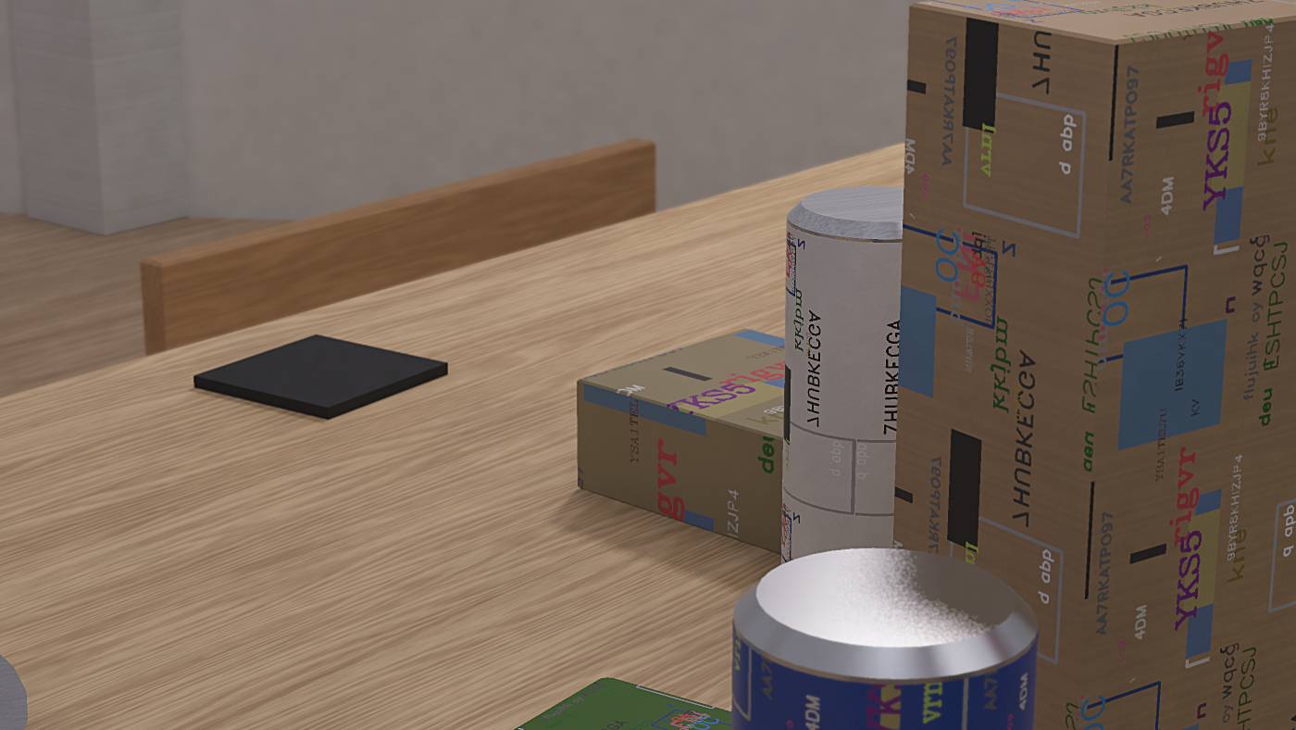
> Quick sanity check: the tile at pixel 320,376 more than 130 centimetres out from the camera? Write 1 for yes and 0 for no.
0
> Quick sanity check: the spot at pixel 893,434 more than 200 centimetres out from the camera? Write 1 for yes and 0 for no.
0
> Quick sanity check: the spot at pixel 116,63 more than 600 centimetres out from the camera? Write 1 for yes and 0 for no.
0
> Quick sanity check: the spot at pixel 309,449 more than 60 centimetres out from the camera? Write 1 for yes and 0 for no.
1
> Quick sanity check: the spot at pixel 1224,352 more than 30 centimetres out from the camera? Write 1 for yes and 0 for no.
1
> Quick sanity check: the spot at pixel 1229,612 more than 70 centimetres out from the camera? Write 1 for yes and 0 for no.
0
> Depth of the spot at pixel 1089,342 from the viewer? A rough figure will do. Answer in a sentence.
The distance from the camera to the spot at pixel 1089,342 comes out to 50 centimetres.
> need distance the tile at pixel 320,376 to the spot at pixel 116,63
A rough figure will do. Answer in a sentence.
The direct distance between the tile at pixel 320,376 and the spot at pixel 116,63 works out to 311 centimetres.
